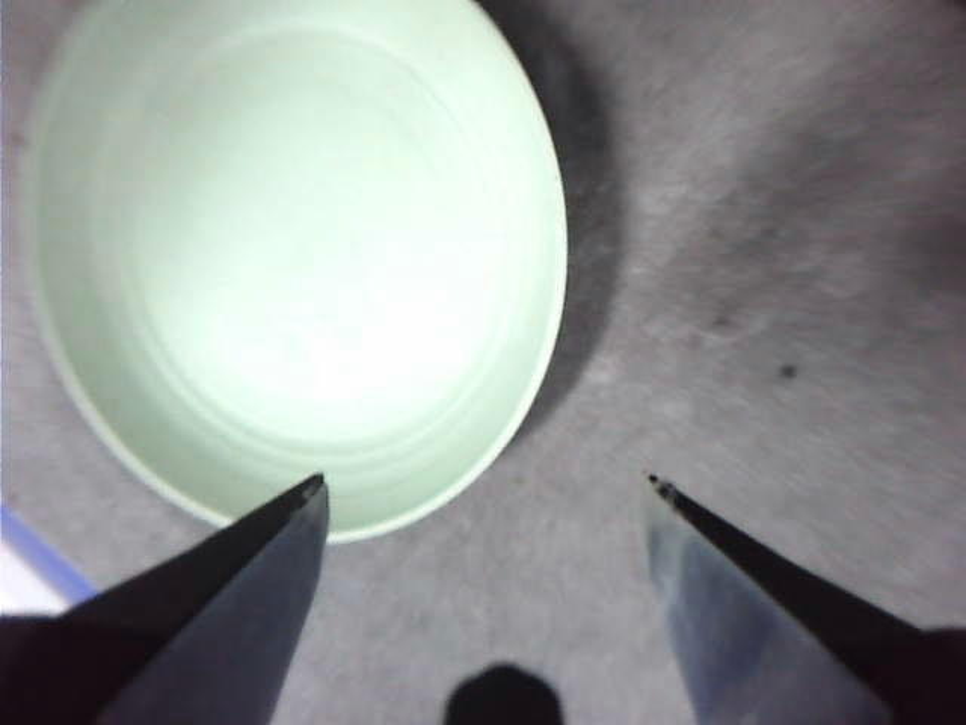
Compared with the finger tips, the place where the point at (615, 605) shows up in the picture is lower.
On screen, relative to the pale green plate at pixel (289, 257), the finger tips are lower.
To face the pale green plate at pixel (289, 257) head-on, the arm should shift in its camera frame up.
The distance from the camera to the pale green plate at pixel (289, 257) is 24.3 centimetres.
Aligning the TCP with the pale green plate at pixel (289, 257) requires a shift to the left.
